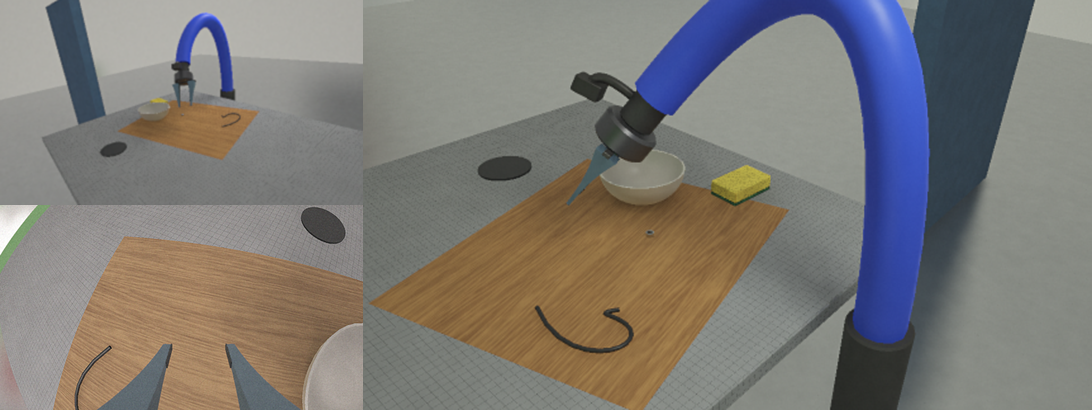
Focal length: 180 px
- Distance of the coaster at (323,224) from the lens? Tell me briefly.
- Roughly 0.244 meters.
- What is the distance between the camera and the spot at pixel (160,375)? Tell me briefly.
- 0.107 meters or so.
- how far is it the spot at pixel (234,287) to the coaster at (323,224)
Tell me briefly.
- Around 0.224 meters, point to point.
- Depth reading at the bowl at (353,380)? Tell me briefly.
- Depth: 0.155 meters.
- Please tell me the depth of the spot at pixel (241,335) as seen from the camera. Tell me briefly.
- 0.228 meters, roughly.
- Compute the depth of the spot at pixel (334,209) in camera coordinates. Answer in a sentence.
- I'd say 0.253 meters.
